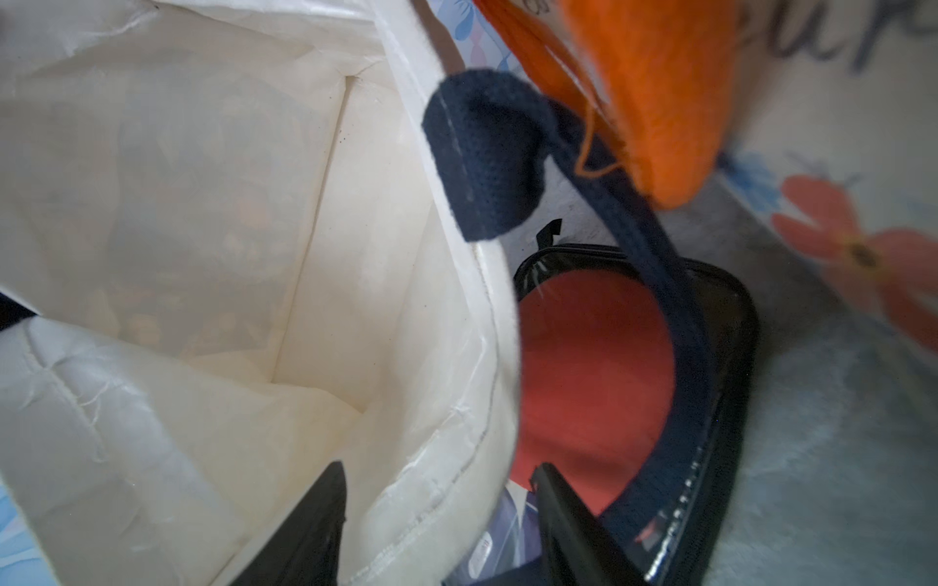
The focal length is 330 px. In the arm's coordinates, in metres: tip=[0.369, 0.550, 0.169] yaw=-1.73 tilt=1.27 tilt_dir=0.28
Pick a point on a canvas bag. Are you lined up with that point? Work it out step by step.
Canvas bag: at (278, 322)
Spot straight below the gripper: (682, 501)
Gap right in the image ≈ -0.228 m
Gap up in the image ≈ 0.136 m
Image right, in the arm's axes = (cos(yaw), sin(yaw)) = (cos(-1.73), sin(-1.73)) = (-0.159, -0.987)
Image up, in the arm's axes = (-sin(yaw), cos(yaw)) = (0.987, -0.159)
Move = gap right × image right + gap up × image up = -0.228 × (-0.159, -0.987) + 0.136 × (0.987, -0.159) = (0.170, 0.203) m
Goal = tip + move = (0.369, 0.550) + (0.170, 0.203) = (0.539, 0.753) m
Length of the move = √(0.170² + 0.203²) = 0.265 m
Lined up (within 0.02 m)? 0.265 ≥ 0.02, so no
